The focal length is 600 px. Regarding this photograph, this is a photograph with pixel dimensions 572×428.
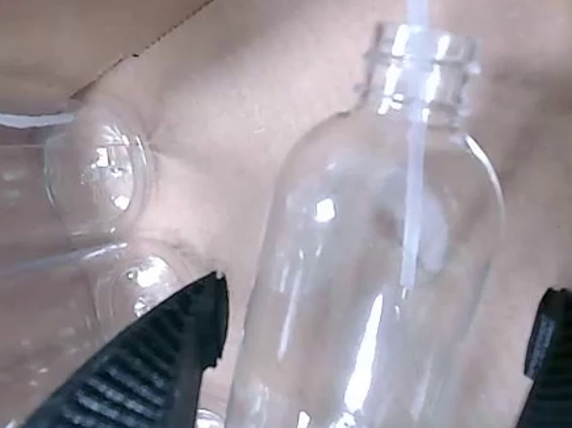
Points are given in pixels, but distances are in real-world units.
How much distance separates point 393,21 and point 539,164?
0.040m

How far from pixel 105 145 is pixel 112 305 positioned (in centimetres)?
4.7

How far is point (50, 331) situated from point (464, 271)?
0.110 metres

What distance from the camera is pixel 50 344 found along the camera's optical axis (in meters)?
0.161

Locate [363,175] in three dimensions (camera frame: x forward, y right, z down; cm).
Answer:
(12.9, 1.7, -0.8)

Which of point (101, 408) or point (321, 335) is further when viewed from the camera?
point (321, 335)

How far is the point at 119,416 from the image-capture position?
0.297 ft

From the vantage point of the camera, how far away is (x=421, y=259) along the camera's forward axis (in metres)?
0.125

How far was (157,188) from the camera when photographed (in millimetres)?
159

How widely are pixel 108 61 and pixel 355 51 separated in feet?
0.220

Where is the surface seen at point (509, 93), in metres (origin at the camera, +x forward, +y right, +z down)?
(0.113, 0.042, -0.023)

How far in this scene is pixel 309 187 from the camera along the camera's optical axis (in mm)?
136

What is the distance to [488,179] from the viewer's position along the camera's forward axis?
118mm

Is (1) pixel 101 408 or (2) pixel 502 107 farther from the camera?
(2) pixel 502 107

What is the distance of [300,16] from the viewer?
0.132 metres

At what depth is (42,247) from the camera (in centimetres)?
16.9

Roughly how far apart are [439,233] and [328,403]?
5.0 cm

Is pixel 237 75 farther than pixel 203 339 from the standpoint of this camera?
Yes

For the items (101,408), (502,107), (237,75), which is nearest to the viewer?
(101,408)

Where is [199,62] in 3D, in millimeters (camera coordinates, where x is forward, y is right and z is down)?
(146, -21, -37)

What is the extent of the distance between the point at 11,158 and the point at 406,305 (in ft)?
0.383

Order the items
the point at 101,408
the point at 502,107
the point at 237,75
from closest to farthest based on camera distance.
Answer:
the point at 101,408 < the point at 502,107 < the point at 237,75

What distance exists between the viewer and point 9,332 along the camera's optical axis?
0.500 feet
